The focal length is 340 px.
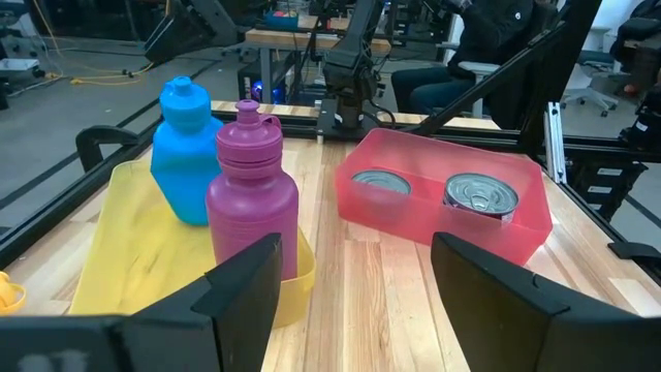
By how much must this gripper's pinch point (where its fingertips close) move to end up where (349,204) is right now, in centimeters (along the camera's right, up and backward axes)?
(1.2, -0.1, -33.1)

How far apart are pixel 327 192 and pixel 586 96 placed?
13.451 feet

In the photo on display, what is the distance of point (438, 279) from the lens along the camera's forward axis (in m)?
0.101

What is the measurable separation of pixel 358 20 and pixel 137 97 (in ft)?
11.045

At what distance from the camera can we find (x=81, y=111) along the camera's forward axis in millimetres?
2928

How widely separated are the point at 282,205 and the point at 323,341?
0.461 ft

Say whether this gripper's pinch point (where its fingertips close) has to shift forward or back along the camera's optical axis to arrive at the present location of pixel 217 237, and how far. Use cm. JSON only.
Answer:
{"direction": "forward", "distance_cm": 15.1}

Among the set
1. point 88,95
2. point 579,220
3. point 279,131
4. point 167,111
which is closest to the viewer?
point 279,131

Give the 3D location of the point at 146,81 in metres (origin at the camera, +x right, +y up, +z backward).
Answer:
(-2.073, 1.201, -3.687)

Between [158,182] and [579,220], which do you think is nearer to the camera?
[158,182]

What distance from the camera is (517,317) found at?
66mm

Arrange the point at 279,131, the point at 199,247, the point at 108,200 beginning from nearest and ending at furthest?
the point at 279,131
the point at 108,200
the point at 199,247

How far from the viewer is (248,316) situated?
0.073 metres

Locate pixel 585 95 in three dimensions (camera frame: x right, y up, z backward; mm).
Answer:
(2625, 972, -3437)

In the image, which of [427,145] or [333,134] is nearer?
[427,145]

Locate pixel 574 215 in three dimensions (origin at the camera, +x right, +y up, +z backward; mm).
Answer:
(362, -39, -494)

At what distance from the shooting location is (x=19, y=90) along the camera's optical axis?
3.259 m

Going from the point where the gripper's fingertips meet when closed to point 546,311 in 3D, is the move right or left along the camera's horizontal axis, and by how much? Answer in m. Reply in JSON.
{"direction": "right", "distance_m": 0.028}

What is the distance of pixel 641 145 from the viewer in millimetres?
661

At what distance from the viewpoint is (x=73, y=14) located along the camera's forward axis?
14.230 feet

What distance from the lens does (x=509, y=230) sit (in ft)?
1.172

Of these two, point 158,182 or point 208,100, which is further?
point 158,182

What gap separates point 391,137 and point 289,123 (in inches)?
9.98

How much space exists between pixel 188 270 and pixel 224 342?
1.116ft

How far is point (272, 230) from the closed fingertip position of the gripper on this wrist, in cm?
15.3

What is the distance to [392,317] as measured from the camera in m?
0.329

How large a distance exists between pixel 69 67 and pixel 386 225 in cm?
483.8
